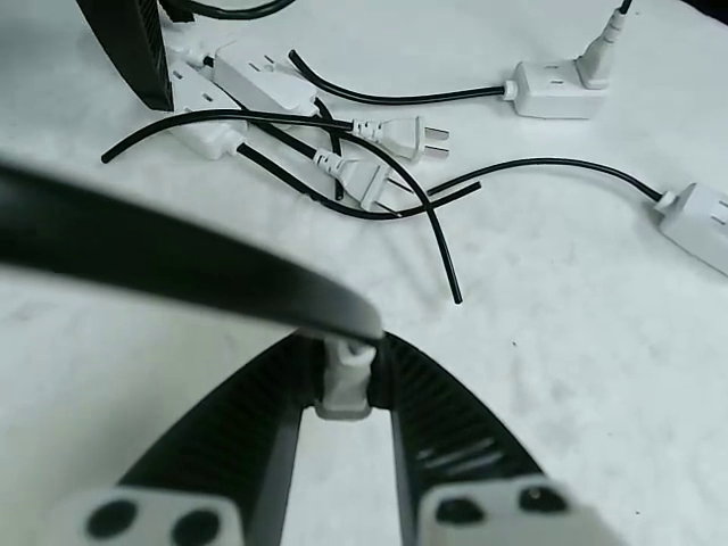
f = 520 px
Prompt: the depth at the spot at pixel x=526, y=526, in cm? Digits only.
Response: 7.2

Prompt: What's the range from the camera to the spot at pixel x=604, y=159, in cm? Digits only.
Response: 29.0

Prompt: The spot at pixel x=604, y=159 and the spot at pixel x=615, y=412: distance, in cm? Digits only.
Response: 14.2

